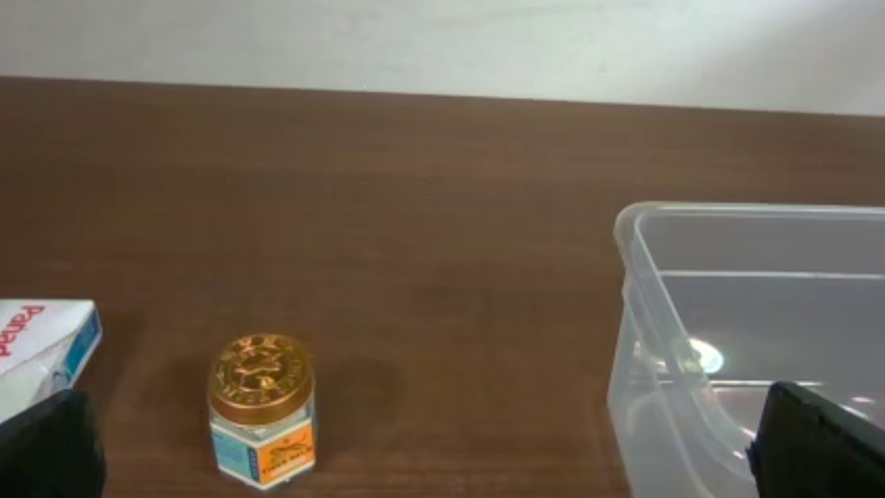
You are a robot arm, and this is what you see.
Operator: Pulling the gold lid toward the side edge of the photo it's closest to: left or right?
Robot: left
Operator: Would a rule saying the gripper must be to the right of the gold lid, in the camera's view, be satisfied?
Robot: yes
